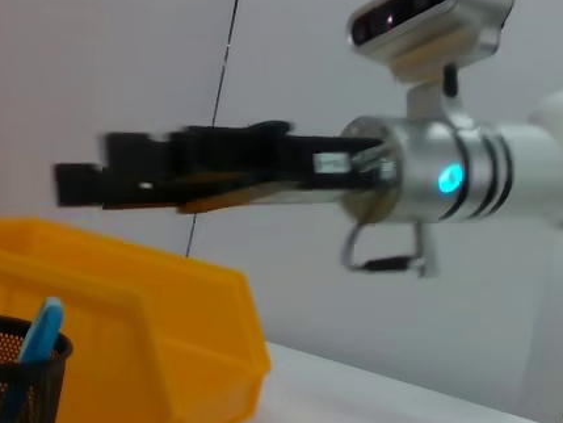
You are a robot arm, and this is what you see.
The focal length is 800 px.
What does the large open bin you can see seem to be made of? It seems to be made of plastic.
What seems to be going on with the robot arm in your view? A robot arm is holding its gripper above a table with containers on it, perhaps about to pick something up or put something down.
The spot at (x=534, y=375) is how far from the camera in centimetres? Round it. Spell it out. Two hundred seven centimetres
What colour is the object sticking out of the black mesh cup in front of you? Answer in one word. Blue
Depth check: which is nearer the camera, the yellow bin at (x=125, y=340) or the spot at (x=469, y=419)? The yellow bin at (x=125, y=340)
